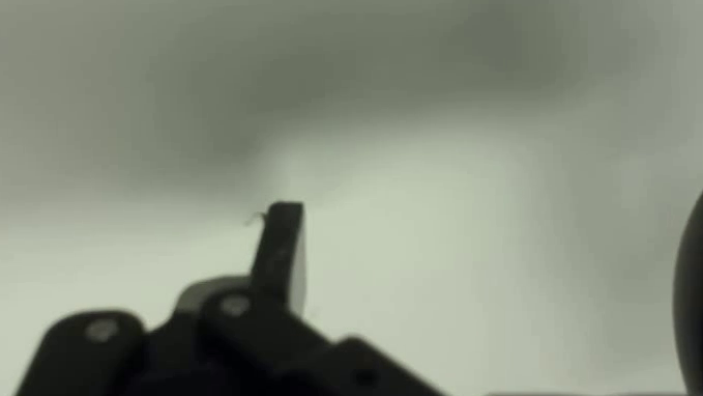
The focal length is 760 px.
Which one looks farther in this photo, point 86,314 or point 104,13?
point 104,13

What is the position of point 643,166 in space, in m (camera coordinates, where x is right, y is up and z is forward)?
(0.077, 0.009, 0.201)

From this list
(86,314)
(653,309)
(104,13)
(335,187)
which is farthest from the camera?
(653,309)

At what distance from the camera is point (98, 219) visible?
17.4cm

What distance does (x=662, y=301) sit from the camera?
0.22 m

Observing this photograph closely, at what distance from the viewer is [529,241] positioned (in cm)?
20.1

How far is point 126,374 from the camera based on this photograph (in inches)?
4.12

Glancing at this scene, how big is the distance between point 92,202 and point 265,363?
3.46 inches

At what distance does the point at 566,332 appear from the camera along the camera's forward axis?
0.706 ft

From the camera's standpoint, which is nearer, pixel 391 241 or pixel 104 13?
pixel 104 13

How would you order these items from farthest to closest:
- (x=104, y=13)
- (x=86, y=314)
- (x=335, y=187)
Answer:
(x=335, y=187)
(x=104, y=13)
(x=86, y=314)

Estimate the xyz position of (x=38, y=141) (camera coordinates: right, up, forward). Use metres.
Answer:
(-0.068, 0.012, 0.165)

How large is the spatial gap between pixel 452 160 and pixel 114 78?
0.269 feet

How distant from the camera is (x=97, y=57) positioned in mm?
161

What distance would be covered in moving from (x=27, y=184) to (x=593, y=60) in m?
0.14

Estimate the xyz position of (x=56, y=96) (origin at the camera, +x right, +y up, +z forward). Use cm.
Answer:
(-6.3, 2.2, 16.2)

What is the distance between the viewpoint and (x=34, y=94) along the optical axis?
0.16 meters

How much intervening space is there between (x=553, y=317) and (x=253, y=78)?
4.21 inches

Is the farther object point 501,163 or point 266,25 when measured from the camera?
point 501,163

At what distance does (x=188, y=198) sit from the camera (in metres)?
0.18

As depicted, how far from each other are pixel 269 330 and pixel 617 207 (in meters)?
0.12

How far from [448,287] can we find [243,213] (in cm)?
5.8

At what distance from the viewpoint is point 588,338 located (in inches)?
8.56
